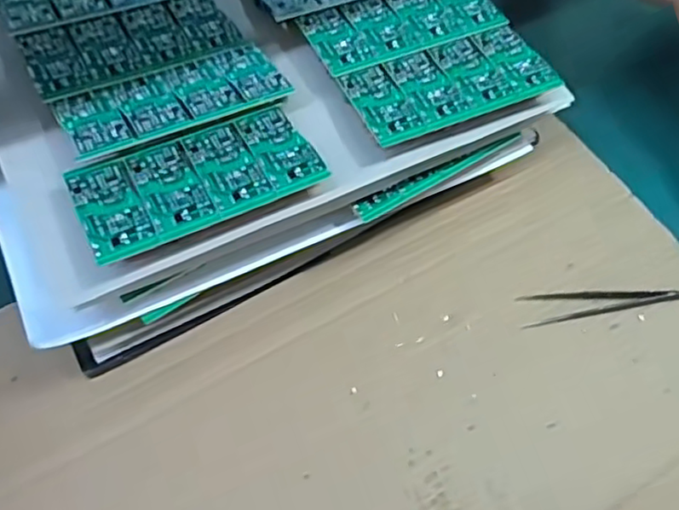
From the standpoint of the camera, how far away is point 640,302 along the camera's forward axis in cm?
43.0

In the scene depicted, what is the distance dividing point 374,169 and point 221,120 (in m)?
0.101

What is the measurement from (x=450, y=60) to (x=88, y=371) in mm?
317

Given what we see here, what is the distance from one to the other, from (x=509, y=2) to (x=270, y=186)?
1.301 feet

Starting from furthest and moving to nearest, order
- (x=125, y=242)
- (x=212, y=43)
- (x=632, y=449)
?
(x=212, y=43) → (x=632, y=449) → (x=125, y=242)

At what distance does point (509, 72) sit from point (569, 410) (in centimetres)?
22.7

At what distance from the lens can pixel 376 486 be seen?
0.382 m

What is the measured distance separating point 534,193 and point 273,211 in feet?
0.670

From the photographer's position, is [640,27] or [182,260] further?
[640,27]

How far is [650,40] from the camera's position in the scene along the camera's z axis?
536mm

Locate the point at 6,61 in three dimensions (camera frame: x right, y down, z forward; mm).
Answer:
(-226, -131, 448)

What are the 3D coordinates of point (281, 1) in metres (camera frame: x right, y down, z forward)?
(-0.042, -0.184, 0.464)

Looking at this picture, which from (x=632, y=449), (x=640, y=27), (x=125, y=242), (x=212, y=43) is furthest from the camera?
(x=640, y=27)

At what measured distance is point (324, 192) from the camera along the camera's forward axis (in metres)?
0.396

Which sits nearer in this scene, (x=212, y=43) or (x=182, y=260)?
(x=182, y=260)

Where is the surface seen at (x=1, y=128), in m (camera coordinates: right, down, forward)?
(-0.212, -0.080, 0.414)

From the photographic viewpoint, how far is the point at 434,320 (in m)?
0.433

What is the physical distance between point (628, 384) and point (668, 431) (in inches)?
1.45

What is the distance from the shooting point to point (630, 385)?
1.331 feet

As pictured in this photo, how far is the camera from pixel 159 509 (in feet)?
1.249

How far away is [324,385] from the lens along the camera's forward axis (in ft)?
1.359

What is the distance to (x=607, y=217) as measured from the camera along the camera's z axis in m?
0.462

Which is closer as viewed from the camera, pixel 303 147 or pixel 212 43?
pixel 303 147
